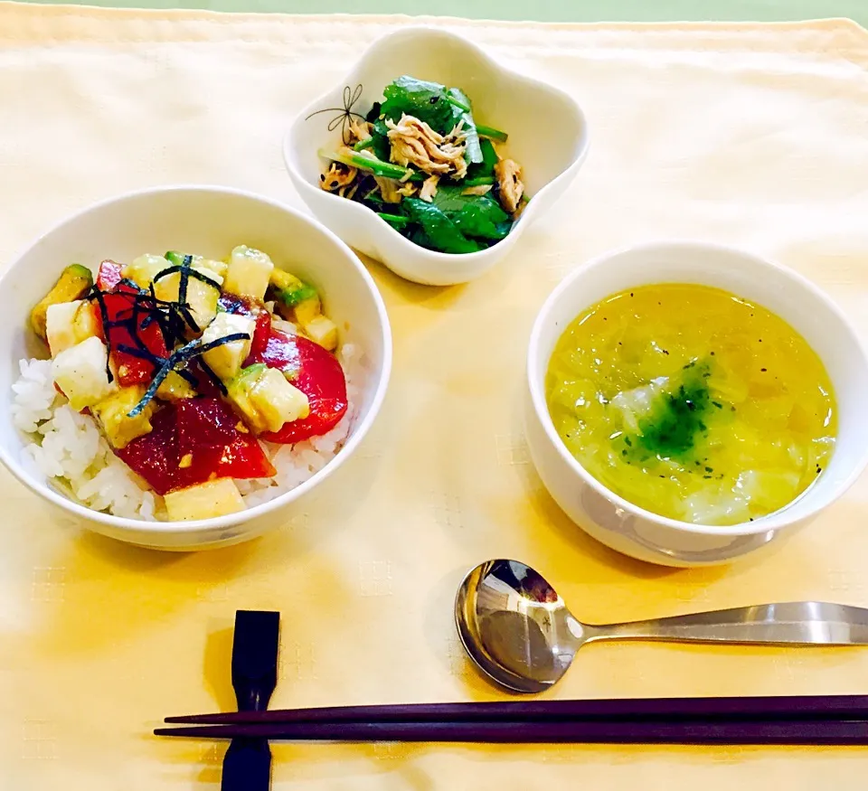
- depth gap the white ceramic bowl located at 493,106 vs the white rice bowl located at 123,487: 119 mm
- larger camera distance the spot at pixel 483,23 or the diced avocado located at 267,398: the spot at pixel 483,23
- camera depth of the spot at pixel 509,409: 425 mm
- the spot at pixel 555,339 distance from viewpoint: 386 mm
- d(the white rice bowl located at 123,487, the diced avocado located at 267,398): 51 mm
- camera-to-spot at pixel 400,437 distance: 417 mm
